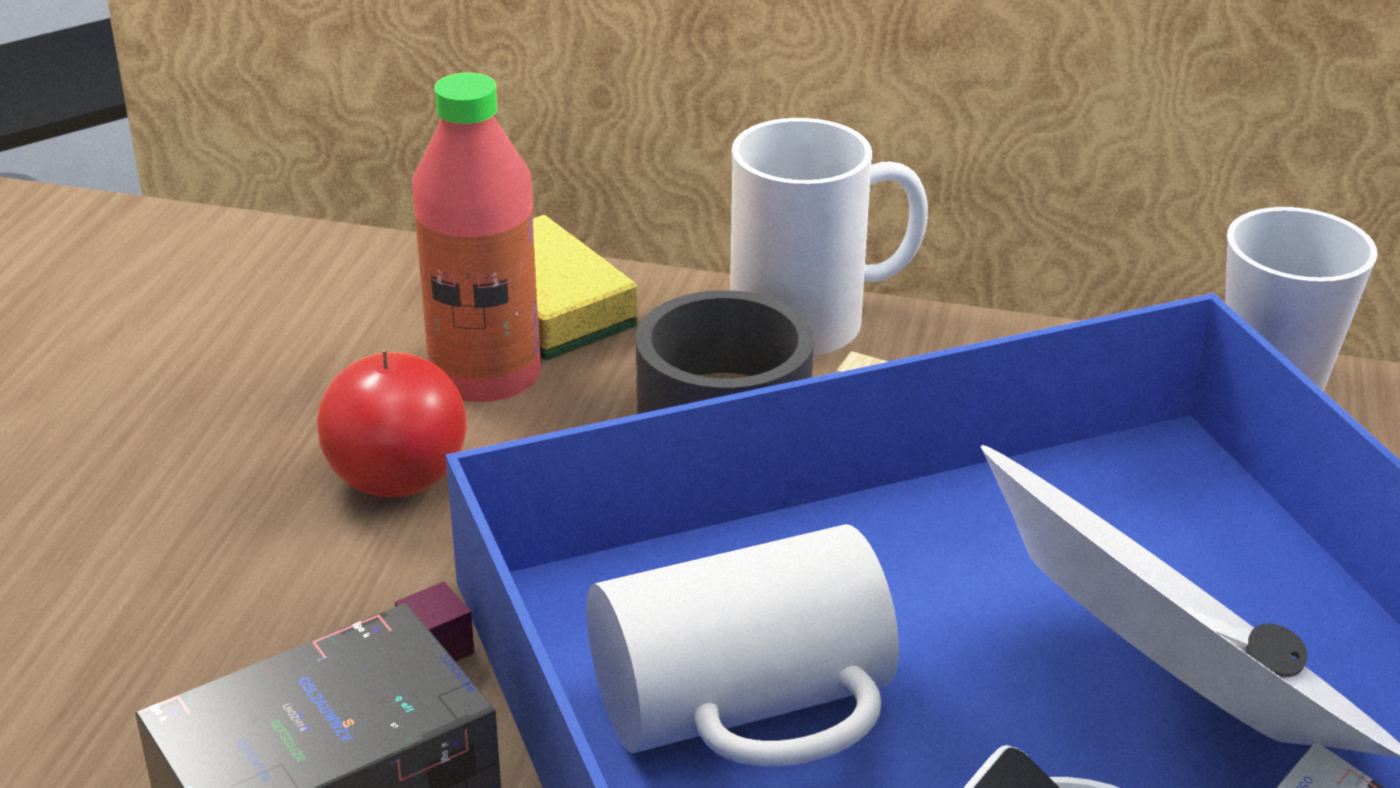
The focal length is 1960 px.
nearer to lens (point (698, 130) / the mug near (746, 645)) = The mug near (746, 645).
the bottle near (477, 247) camera depth = 0.99 m.
depth to the key near (1264, 644) = 0.85 m.
point (411, 44) camera range = 1.43 m.
dist the bottle near (477, 247) to the mug near (746, 645) = 0.29 m.
point (421, 145)/point (1101, 677) closer to camera = Point (1101, 677).
nearest to cam (point (515, 104)|point (17, 74)) = Point (515, 104).
